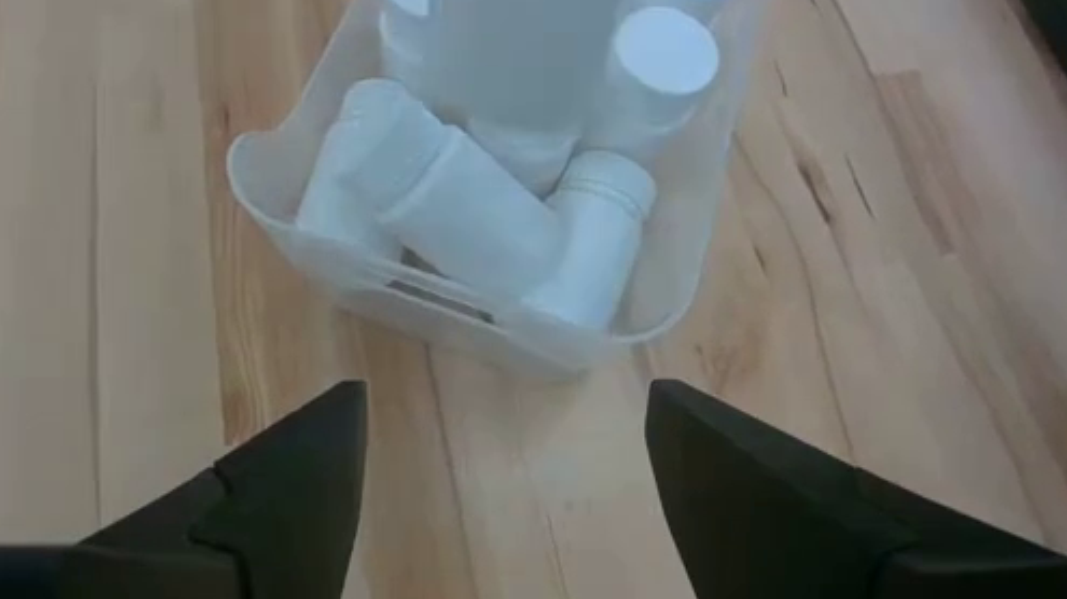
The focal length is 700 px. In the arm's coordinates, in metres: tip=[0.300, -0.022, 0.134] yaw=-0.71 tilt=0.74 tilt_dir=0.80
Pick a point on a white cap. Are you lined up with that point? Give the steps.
White cap: at (604, 173)
Going straight down, the gripper lands at: (447, 495)
Gap right in the picture ~ 0.053 m
Gap up in the picture ~ 0.107 m
Picture right, in the arm's axes = (cos(yaw), sin(yaw)) = (cos(-0.71), sin(-0.71)) = (0.758, -0.652)
Picture up, in the arm's axes = (-sin(yaw), cos(yaw)) = (0.652, 0.758)
Move = gap right * picture right + gap up * picture up = 0.053 * (0.758, -0.652) + 0.107 * (0.652, 0.758) = (0.110, 0.047) m
Target = tip + move = (0.300, -0.022) + (0.110, 0.047) = (0.410, 0.025) m
Length of the move = sqrt(0.110**2 + 0.047**2) = 0.120 m
Lined up (within 0.02 m)? 0.120 >= 0.02, so no
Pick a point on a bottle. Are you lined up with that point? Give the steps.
Bottle: at (447, 199)
Going straight down, the gripper lands at: (447, 495)
Gap right in the picture ~ -0.005 m
Gap up in the picture ~ 0.080 m
Picture right, in the arm's axes = (cos(yaw), sin(yaw)) = (cos(-0.71), sin(-0.71)) = (0.758, -0.652)
Picture up, in the arm's axes = (-sin(yaw), cos(yaw)) = (0.652, 0.758)
Move = gap right * picture right + gap up * picture up = -0.005 * (0.758, -0.652) + 0.080 * (0.652, 0.758) = (0.048, 0.064) m
Target = tip + move = (0.300, -0.022) + (0.048, 0.064) = (0.348, 0.042) m
Length of the move = sqrt(0.048**2 + 0.064**2) = 0.080 m
Lined up (within 0.02 m)? 0.080 >= 0.02, so no
